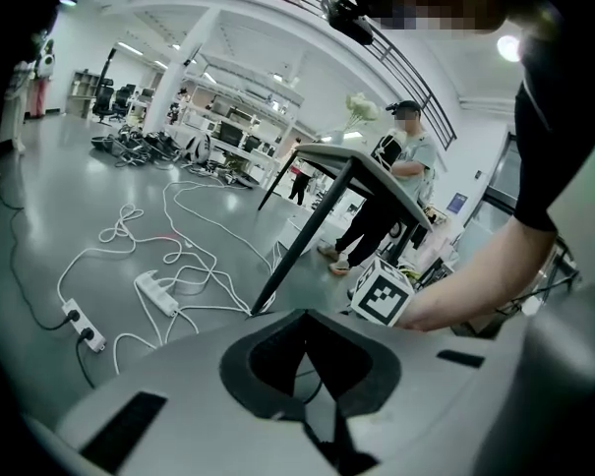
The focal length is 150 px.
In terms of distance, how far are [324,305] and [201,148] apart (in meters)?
2.317

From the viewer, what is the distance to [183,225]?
76.3 cm

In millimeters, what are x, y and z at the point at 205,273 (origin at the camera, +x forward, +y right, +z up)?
(624, -431, -168)

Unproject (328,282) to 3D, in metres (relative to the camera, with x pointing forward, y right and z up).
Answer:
(1.158, 0.253, -0.364)

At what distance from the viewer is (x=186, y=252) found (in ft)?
2.124

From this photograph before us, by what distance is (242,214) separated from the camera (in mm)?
1250

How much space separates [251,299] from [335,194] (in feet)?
1.926

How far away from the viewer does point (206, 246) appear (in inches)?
29.68

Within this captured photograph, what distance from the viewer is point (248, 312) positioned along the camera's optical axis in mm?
596

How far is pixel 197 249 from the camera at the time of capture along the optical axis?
0.701m

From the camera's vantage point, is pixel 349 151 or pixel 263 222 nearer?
pixel 349 151

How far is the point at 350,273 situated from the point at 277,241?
850mm

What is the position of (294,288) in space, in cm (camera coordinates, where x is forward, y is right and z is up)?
(90.3, -1.9, -31.8)

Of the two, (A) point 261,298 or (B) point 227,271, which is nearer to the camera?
(A) point 261,298

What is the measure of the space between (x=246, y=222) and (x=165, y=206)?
606 millimetres

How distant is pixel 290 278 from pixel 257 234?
43.9 cm

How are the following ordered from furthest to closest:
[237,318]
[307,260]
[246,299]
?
[307,260] → [246,299] → [237,318]

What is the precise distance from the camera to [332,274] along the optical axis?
1.302m

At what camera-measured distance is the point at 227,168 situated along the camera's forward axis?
1.811m

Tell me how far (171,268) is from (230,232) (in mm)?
479

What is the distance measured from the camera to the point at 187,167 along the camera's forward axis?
53.88 inches

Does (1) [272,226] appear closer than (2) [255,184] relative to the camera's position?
Yes

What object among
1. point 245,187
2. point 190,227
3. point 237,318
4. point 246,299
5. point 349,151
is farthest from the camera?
point 245,187
